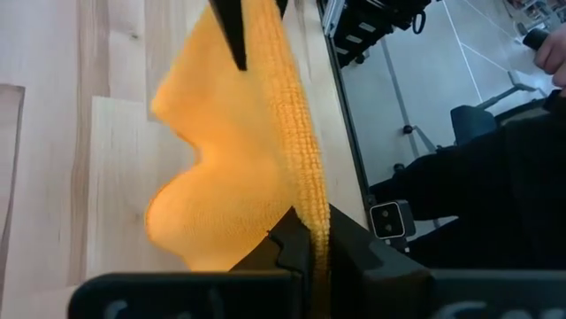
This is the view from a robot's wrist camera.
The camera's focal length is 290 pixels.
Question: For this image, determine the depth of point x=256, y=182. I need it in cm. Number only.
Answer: 12.1

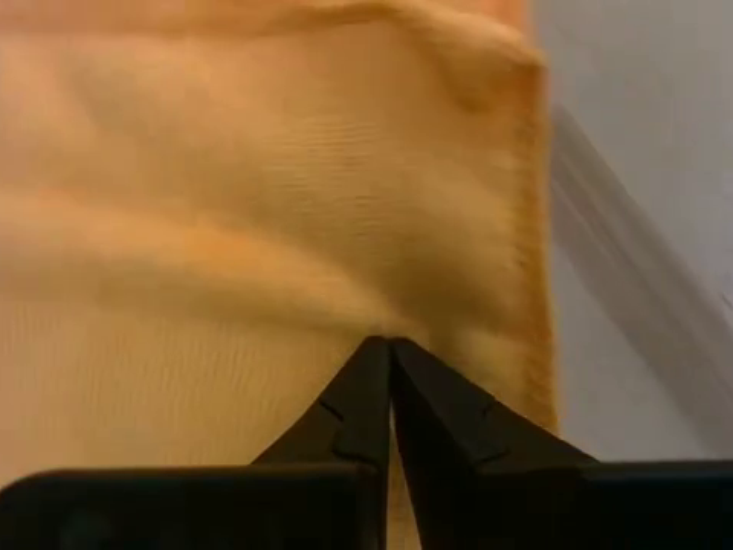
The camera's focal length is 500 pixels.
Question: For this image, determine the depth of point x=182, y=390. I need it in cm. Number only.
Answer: 11.3

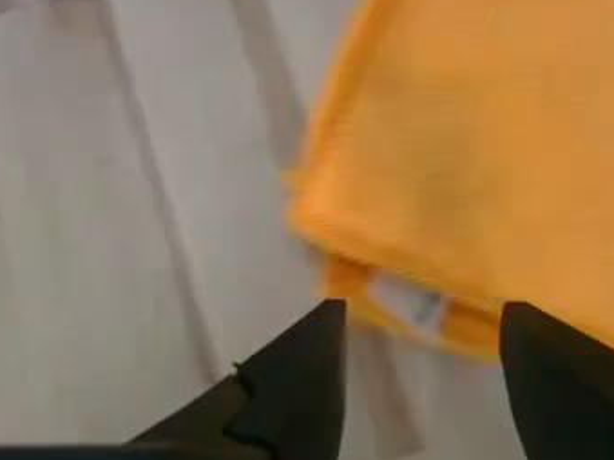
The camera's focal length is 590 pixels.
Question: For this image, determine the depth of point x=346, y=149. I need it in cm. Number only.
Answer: 15.4

